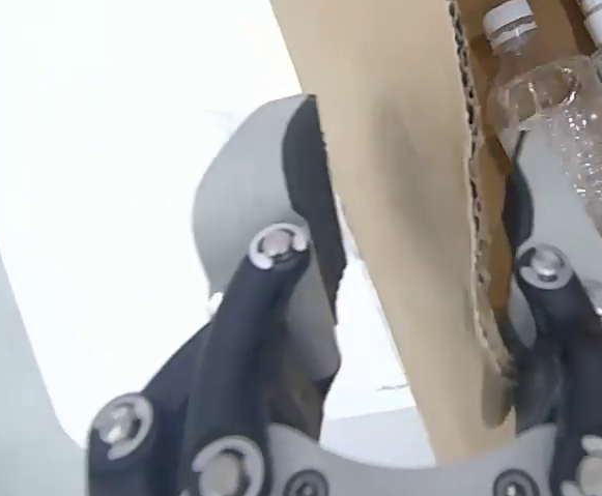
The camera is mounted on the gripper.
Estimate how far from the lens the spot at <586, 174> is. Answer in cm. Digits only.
25.1
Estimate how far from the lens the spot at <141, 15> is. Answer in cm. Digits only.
41.6
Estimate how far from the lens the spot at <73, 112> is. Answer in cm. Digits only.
47.3
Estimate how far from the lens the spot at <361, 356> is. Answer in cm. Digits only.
40.1
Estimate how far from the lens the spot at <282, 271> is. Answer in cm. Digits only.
9.0
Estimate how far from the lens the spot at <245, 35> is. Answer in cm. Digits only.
37.8
